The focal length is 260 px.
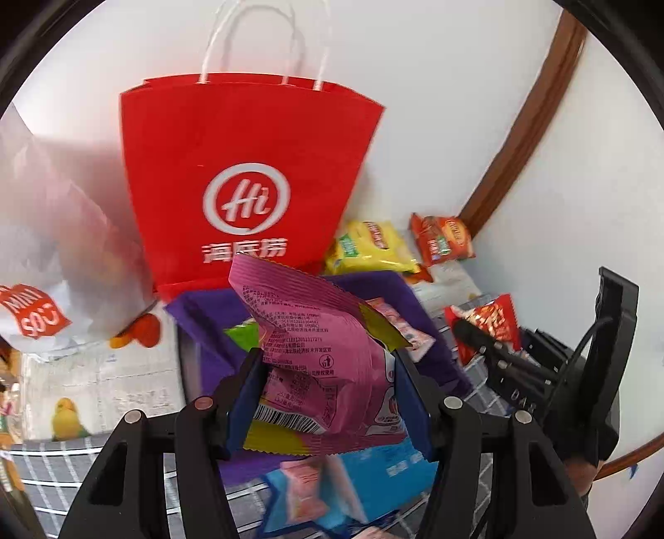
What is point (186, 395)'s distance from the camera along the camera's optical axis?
8.50 inches

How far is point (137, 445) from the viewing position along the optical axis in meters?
0.05

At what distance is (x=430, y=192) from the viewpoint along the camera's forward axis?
1.644 feet

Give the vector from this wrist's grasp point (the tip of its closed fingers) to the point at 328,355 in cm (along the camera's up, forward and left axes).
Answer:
(0.7, -2.7, -0.1)

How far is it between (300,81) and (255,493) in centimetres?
44.5

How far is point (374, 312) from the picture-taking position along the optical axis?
134mm

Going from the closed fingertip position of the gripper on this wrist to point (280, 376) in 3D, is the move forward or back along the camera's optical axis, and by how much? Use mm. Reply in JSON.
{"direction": "back", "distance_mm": 26}

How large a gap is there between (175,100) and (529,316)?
75.9 centimetres

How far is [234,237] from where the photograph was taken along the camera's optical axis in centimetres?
25.7

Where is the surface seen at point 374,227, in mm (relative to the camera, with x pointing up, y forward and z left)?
(111, 451, -86)

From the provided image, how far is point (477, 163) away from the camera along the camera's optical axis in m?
0.47

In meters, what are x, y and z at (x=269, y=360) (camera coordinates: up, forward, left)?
(-0.031, 0.103, 0.025)

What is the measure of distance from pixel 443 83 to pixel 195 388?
21.74 inches

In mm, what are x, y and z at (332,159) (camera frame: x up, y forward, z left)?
(123, 224, -5)

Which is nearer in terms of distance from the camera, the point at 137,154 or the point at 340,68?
the point at 137,154

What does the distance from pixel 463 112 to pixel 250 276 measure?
19.29 inches

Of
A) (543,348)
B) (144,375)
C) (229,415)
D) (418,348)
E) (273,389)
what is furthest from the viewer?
(418,348)

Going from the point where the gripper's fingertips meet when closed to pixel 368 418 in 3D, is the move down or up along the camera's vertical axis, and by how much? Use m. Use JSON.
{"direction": "down", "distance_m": 0.026}

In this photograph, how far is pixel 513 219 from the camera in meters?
0.50

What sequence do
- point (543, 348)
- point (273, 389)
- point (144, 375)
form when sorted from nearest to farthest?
point (273, 389), point (543, 348), point (144, 375)

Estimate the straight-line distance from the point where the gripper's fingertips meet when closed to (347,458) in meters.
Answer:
0.14

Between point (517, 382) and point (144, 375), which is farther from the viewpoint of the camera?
point (144, 375)

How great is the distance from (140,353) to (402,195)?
1.703 ft

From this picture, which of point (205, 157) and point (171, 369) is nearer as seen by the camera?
point (205, 157)

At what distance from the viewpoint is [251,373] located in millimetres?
91

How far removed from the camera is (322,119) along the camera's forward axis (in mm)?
186

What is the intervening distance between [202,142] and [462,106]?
0.44 m
